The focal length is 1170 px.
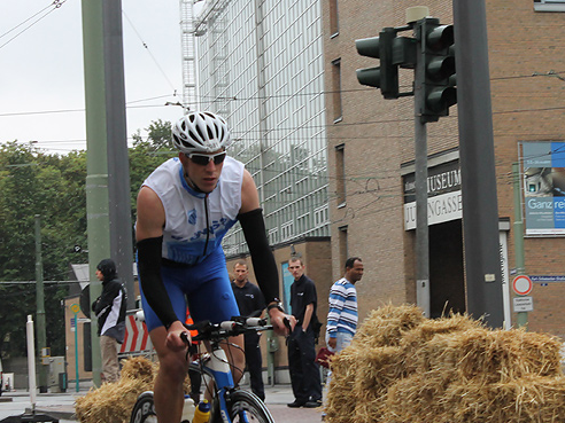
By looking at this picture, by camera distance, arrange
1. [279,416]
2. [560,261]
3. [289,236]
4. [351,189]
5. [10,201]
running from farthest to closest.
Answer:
[10,201] → [289,236] → [351,189] → [560,261] → [279,416]

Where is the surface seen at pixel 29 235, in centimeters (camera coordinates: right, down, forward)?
(-1381, 132, 6411)

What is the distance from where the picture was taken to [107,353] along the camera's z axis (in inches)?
599

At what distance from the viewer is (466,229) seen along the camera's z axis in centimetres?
1101

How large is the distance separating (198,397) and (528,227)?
29.7 metres

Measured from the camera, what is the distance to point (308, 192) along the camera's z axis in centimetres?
4903

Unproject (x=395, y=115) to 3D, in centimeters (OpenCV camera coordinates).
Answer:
(379, -323, 3920)

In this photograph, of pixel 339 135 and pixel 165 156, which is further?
pixel 165 156

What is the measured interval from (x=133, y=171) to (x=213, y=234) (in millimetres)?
61237

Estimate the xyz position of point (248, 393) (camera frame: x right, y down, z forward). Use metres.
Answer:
(-0.14, 0.78, 4.97)

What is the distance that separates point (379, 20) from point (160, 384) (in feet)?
119

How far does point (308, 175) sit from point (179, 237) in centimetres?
4344

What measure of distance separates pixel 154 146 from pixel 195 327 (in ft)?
228

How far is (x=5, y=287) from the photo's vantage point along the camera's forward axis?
6347 cm

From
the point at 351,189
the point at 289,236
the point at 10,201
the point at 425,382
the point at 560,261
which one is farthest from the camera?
the point at 10,201

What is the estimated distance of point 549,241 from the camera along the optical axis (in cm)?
3407

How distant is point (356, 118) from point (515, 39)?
29.4 feet

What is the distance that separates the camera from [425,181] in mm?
11664

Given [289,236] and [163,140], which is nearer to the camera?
[289,236]

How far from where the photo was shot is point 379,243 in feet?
132

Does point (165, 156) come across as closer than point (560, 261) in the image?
No

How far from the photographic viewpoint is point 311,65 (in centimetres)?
4746

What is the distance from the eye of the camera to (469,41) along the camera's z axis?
1113 cm
